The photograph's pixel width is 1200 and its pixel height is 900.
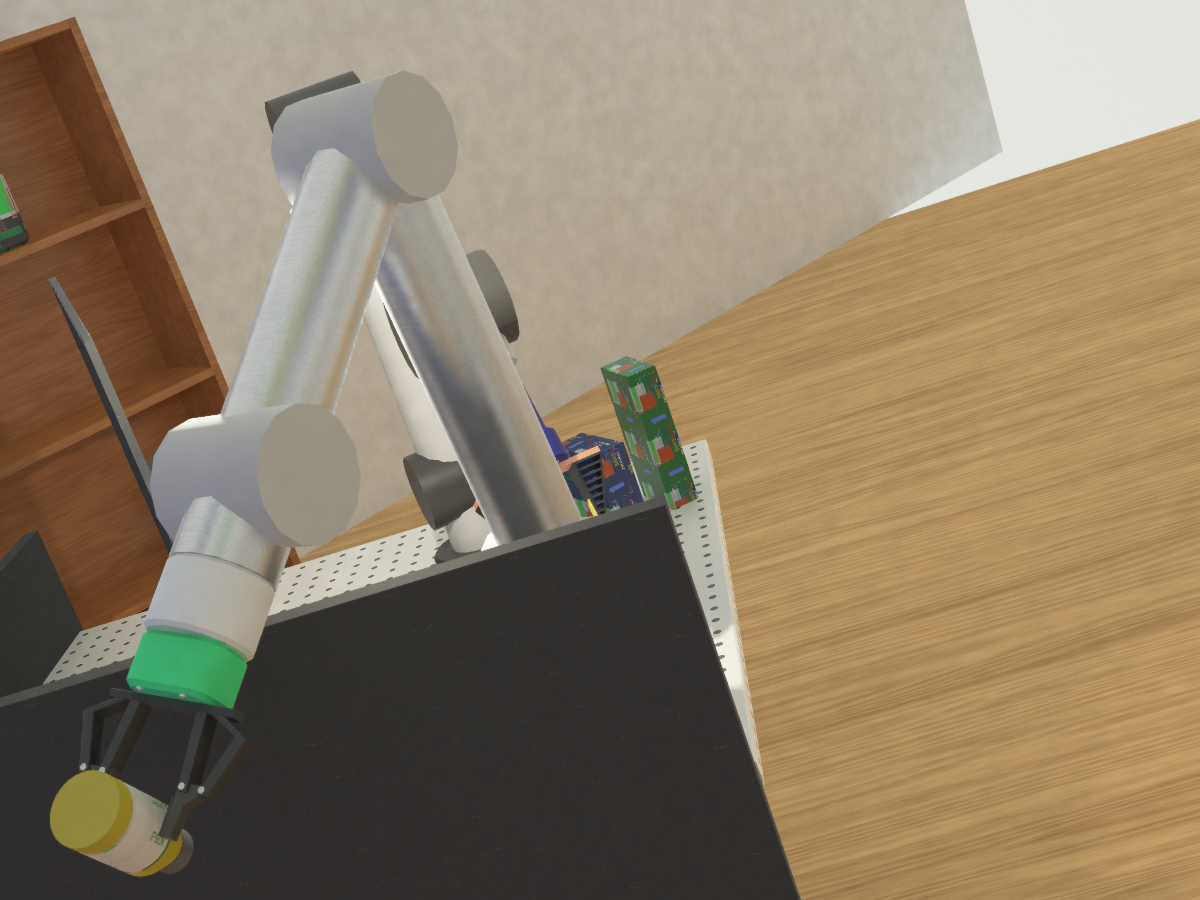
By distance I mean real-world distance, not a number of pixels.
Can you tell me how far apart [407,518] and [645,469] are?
108.04 inches

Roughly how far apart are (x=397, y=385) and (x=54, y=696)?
2.575ft

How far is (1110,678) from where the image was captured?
9.065 ft

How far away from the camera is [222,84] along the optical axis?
4.52 metres

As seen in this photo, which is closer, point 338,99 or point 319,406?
point 319,406

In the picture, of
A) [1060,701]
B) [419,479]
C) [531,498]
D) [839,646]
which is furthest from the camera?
[839,646]

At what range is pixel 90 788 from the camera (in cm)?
104.4

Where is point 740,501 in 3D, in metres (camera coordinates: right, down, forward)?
(0.331, 0.121, 4.030)

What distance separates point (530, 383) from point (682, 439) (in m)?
0.76

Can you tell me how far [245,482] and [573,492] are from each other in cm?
71.5

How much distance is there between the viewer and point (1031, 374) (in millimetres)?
4194

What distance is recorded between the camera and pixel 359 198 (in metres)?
1.25

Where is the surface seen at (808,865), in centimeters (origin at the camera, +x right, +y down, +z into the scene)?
(31.0, 61.8, 254.7)

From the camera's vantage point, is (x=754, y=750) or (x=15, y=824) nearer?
(x=15, y=824)

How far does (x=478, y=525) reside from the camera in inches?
78.82

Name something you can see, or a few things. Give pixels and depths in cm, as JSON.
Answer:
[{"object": "bottle", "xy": [116, 825], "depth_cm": 103.1}]

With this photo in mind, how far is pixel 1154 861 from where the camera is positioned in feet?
7.53

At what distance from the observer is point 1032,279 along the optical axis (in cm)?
492.2
